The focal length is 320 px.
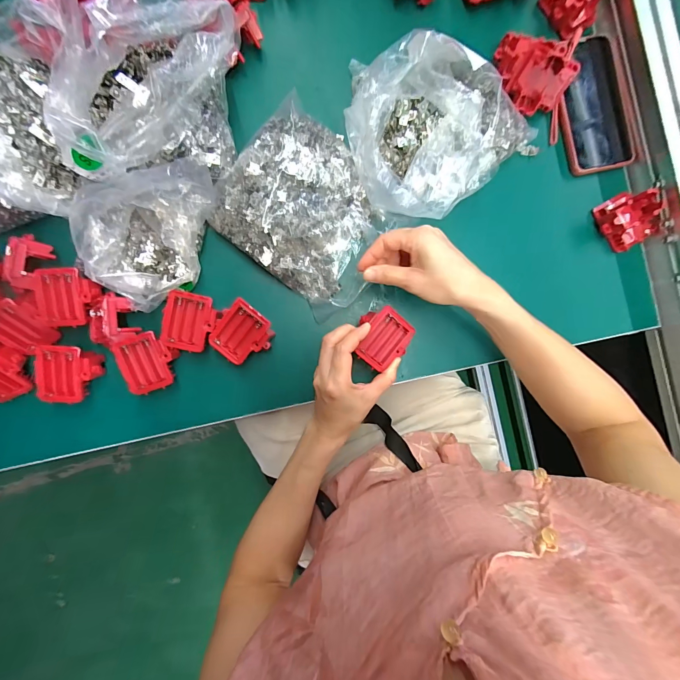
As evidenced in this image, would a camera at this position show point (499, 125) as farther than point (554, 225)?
No

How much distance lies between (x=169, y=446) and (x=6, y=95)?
3.408 ft

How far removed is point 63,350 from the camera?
36.8 cm

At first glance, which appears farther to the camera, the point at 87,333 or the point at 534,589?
the point at 87,333

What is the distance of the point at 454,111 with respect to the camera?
37.5 centimetres

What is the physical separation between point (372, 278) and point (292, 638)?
12.39 inches

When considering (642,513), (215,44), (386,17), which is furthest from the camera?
(386,17)

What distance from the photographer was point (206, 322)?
1.238 ft

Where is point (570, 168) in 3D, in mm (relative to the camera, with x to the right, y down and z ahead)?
(294, -219, 412)

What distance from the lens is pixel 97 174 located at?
0.335m

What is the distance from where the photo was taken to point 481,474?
34.8 cm

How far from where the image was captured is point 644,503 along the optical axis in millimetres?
243

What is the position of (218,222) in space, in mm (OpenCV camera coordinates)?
(-144, -139, 385)

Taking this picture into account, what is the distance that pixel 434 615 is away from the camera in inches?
7.87

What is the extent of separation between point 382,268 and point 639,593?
30.2cm

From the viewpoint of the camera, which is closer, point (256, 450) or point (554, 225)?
point (554, 225)

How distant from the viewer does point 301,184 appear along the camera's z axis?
1.220 ft

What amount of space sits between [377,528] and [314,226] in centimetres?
33.2

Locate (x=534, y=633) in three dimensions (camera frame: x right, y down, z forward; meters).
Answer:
(0.107, 0.161, 0.178)

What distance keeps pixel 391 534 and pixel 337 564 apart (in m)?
0.053

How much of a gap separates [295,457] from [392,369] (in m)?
0.159

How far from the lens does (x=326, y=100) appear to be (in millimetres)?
420

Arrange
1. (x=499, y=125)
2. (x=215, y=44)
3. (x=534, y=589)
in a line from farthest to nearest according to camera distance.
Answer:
(x=499, y=125) → (x=215, y=44) → (x=534, y=589)
